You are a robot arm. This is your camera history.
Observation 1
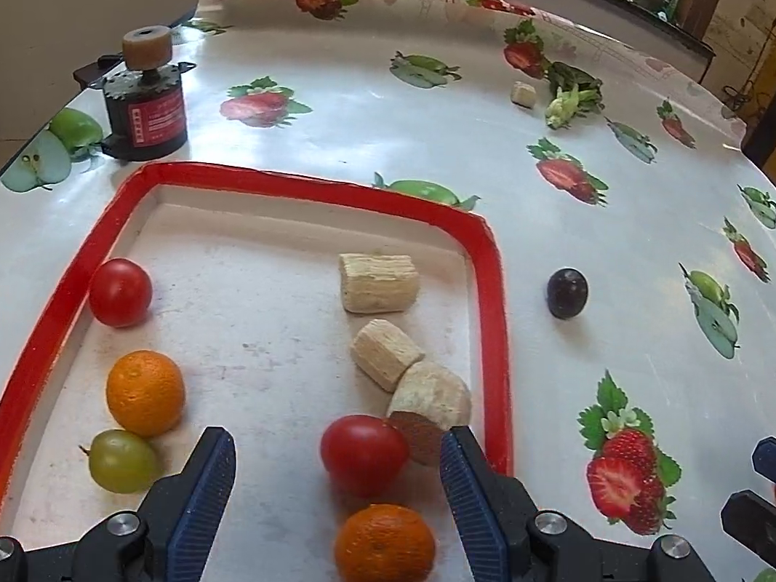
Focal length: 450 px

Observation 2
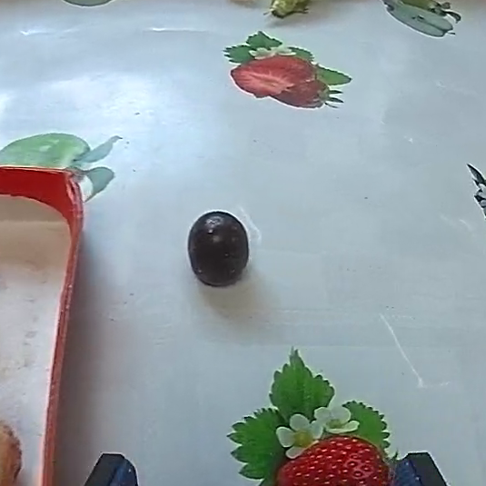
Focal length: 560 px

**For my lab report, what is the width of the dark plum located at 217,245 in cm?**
~2.4 cm

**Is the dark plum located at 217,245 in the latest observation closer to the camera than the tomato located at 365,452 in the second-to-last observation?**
no

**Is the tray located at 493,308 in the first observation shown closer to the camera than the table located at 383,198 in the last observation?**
yes

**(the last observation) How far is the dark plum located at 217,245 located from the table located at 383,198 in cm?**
~10.4 cm

